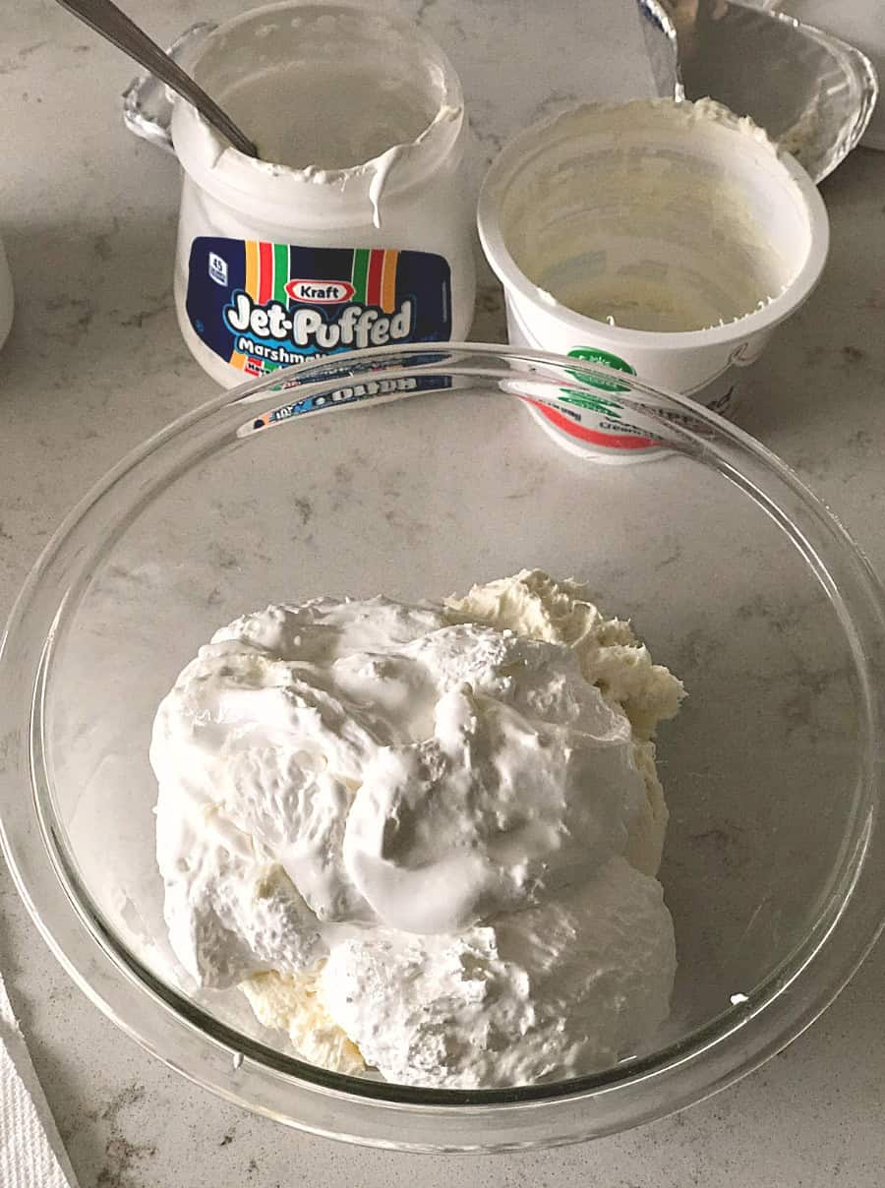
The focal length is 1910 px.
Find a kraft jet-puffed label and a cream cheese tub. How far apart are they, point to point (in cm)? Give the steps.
Kraft jet-puffed label: at (313, 301), depth ≈ 61.1 cm
Cream cheese tub: at (650, 253), depth ≈ 66.1 cm
Gap in the image plane ≈ 11.6 cm
Depth gap = 66.1 - 61.1 = 5.0 cm
Straight-line distance = √(gap in the image plane² + depth gap²) = √(11.6² + 5.0²) = 12.6 cm
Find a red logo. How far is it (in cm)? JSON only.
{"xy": [321, 291], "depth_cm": 60.9}
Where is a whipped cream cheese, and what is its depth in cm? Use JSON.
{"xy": [426, 830], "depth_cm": 49.0}
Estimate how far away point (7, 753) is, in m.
0.543
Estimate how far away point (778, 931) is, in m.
0.542
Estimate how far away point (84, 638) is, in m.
0.579
